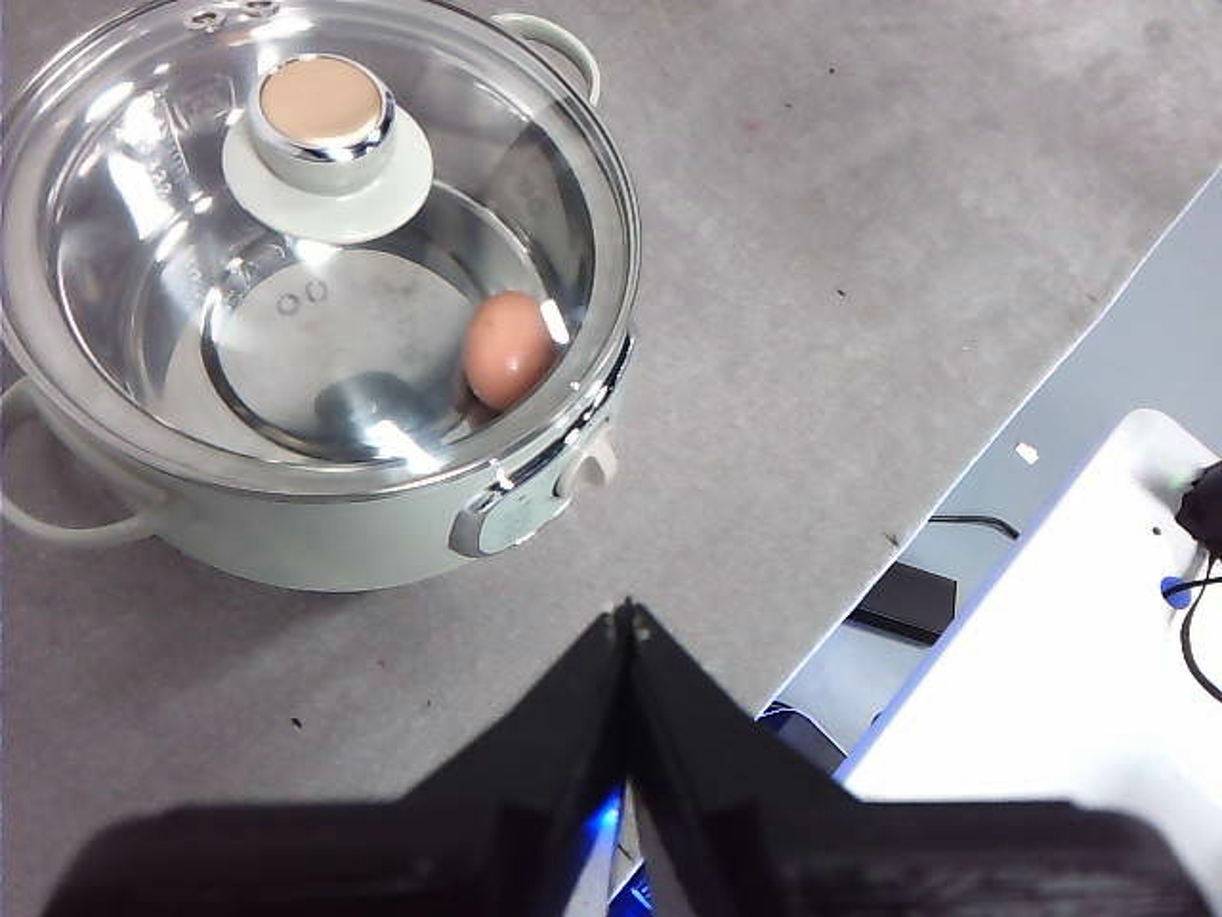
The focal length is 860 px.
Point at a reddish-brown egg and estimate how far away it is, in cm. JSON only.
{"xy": [506, 348], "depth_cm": 38.4}
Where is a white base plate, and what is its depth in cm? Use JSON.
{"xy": [1070, 650], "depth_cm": 48.3}
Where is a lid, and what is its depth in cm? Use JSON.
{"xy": [230, 325], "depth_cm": 41.8}
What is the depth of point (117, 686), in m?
0.387
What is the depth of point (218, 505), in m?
0.299
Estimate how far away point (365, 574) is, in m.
0.367
